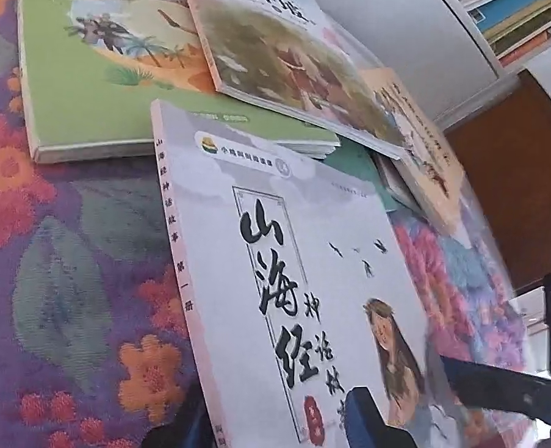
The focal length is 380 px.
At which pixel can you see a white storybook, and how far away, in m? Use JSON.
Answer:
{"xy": [308, 283], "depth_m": 0.150}

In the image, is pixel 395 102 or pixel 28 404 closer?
pixel 28 404

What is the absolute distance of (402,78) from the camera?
0.601 m

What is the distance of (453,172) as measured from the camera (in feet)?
1.398

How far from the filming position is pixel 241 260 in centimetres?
12.7

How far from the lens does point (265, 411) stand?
10.5 cm

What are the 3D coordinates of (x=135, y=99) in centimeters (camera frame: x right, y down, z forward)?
(-5.6, -5.3, 14.1)

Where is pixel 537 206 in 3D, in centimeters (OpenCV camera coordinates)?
(45.5, -5.4, 54.3)

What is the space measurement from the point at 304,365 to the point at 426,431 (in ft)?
0.304

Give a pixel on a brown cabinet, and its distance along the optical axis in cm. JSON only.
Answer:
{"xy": [534, 185], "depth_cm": 55.3}

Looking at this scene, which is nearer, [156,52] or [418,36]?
[156,52]

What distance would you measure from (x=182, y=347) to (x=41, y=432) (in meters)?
0.054

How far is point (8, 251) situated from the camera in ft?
0.303

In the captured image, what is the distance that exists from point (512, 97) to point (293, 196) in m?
0.696

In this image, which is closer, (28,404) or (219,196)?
(28,404)

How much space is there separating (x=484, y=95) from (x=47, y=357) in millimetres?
800

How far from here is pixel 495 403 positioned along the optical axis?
0.134m

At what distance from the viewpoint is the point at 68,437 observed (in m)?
0.077

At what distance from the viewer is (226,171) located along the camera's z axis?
0.462 ft
